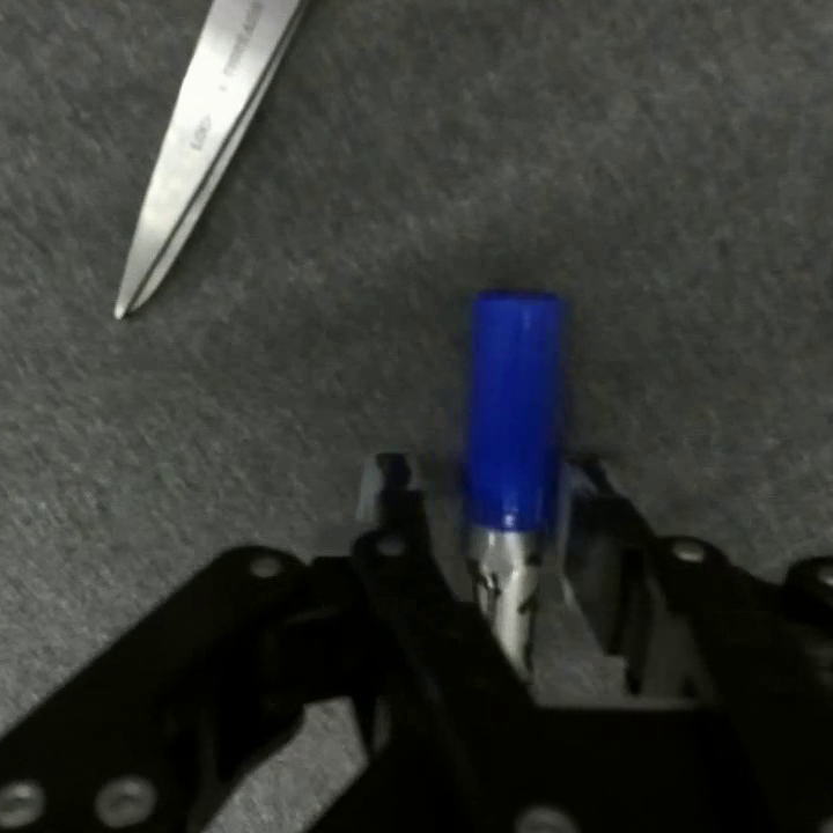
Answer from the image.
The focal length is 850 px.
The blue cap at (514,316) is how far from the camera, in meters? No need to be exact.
0.15 meters

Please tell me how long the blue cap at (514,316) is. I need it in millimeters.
45 millimeters

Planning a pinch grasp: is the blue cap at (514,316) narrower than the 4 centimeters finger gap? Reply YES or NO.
YES

